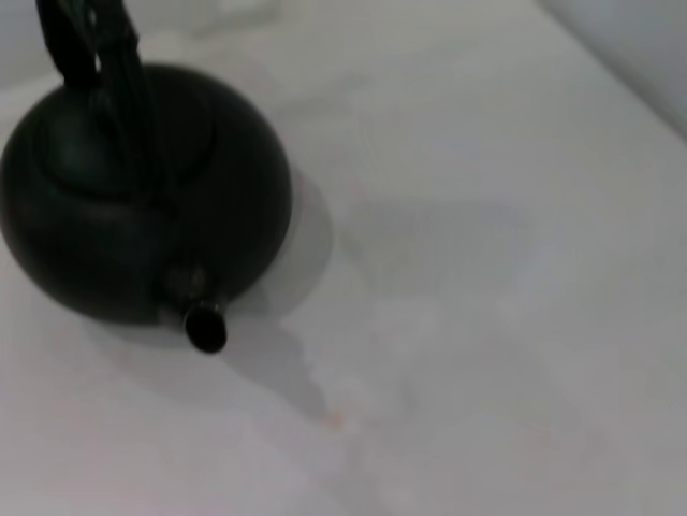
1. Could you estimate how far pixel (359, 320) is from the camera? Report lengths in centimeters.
32cm
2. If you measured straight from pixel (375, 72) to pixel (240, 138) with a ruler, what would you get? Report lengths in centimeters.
16cm
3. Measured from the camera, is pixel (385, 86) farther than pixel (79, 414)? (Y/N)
Y
